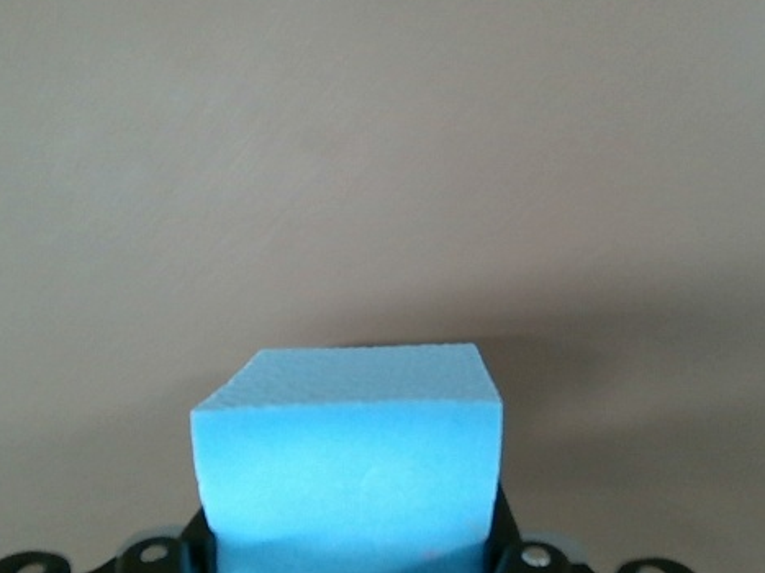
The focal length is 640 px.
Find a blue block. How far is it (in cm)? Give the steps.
Position in the image: (348, 460)
Opposite edges: (202, 500), (493, 500)
Apparent size = 493 − 202 = 291 px
True size ≈ 5.6 cm
Distance from the camera = focal length × true size ÷ apparent size = 640 × 5.6 ÷ 291 = 12.3 cm
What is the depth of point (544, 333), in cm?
21.8
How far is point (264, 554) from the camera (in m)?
0.123
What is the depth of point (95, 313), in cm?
21.7
